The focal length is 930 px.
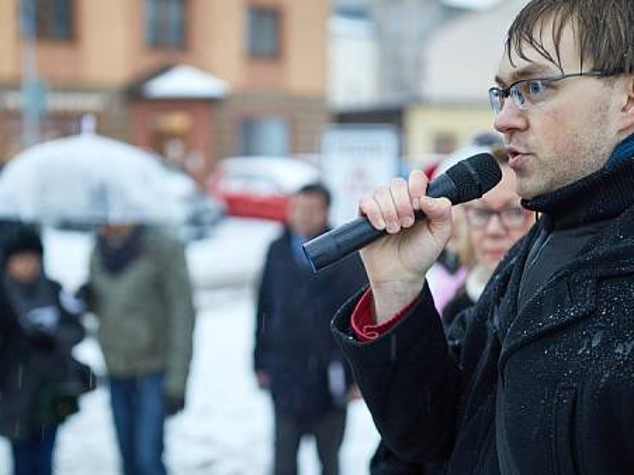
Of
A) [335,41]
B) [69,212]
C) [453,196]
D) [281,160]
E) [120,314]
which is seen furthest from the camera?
[335,41]

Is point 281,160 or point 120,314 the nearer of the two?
point 120,314

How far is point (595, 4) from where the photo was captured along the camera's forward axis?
1.57m

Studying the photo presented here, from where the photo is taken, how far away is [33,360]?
193 inches

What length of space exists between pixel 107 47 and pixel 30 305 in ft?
70.6

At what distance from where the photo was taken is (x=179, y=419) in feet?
23.7

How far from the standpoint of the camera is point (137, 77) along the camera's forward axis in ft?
86.1

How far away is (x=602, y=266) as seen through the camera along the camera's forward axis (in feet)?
4.89

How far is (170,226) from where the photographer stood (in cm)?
543

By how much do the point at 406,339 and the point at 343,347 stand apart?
0.13 metres

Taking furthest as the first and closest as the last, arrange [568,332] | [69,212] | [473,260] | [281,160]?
[281,160] → [69,212] → [473,260] → [568,332]

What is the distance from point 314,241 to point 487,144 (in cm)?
278

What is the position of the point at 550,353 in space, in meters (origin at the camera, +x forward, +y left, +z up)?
(1.51, -0.37, -0.19)

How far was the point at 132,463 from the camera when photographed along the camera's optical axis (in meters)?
4.97

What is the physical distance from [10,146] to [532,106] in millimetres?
23399

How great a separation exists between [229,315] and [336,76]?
43601mm

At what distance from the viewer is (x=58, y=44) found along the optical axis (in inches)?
952

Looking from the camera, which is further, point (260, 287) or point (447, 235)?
point (260, 287)

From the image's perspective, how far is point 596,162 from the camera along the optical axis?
1572 mm

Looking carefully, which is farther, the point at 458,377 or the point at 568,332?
the point at 458,377

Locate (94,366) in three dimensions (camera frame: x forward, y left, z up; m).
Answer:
(9.18, 2.23, -1.29)

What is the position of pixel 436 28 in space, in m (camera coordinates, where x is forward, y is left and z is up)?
(57.14, -7.16, 12.56)

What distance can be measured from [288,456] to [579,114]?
11.9 ft
